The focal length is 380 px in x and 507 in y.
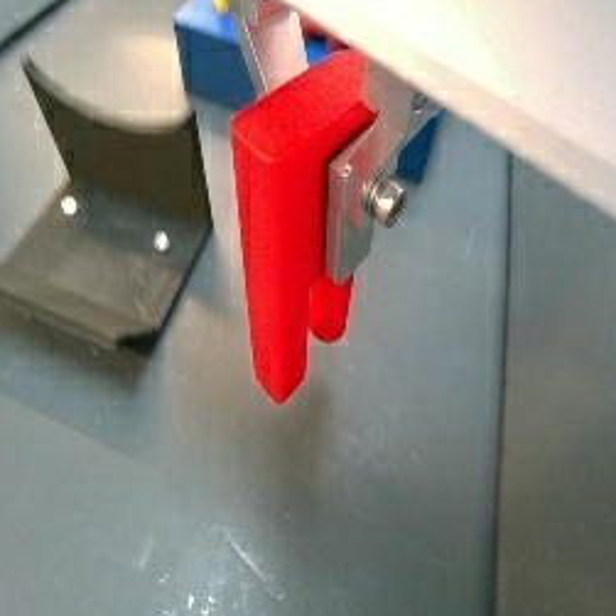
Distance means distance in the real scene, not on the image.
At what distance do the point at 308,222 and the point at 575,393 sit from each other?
164 mm

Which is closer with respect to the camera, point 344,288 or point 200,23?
point 344,288

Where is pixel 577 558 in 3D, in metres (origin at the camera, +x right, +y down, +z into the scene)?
(0.113, 0.079, 0.161)

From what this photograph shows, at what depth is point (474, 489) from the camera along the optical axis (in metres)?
0.206

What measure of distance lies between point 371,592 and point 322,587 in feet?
0.077

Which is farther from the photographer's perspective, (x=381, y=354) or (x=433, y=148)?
(x=433, y=148)

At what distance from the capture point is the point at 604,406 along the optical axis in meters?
0.181

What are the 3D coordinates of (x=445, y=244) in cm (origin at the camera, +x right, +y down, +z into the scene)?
(10.2, -3.5, 28.4)

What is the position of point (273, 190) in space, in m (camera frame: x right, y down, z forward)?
(-0.009, -0.024, 0.102)

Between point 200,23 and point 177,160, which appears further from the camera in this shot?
point 200,23

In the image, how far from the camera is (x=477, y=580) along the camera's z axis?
0.186 m

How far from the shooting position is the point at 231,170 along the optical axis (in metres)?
0.311

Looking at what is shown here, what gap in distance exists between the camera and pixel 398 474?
0.208 meters

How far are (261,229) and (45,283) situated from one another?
20.1 cm

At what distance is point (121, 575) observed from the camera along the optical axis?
0.180 meters

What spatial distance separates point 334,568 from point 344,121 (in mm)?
156

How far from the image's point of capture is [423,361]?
0.240m

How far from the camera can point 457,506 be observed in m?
0.201

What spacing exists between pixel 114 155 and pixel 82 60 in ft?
0.609

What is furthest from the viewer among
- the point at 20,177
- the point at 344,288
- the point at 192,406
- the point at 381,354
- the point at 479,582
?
the point at 20,177

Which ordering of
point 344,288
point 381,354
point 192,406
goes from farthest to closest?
point 381,354 > point 192,406 > point 344,288

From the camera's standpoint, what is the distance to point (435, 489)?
0.205 meters

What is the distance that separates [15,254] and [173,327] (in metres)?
0.119
